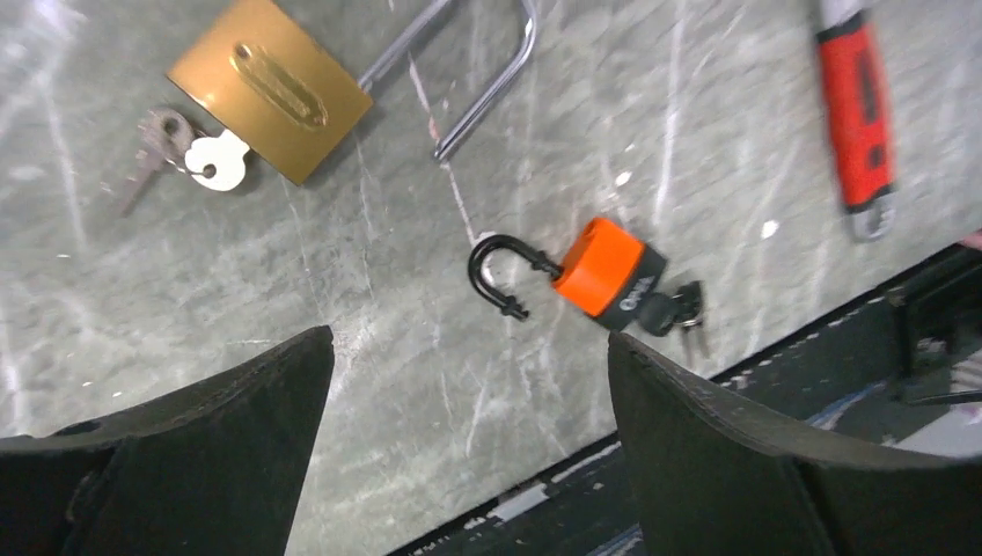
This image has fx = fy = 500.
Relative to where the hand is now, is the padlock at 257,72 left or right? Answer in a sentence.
The side of the gripper that the padlock at 257,72 is on is the left.
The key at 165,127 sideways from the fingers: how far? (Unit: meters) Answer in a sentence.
Compared with the fingertips, the key at 165,127 sits off to the side by 0.116 meters to the left.
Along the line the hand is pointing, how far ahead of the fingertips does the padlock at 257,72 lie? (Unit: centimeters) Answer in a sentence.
Looking down the gripper's axis, the fingertips are behind the padlock at 257,72 by 8.7 centimeters.
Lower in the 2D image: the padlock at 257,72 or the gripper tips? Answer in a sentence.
In the 2D image, the gripper tips appear lower than the padlock at 257,72.
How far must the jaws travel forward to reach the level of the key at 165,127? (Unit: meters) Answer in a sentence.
Depth-wise, along the approach, the key at 165,127 lies in front of the fingers by 0.079 meters.
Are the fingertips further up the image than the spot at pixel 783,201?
No.
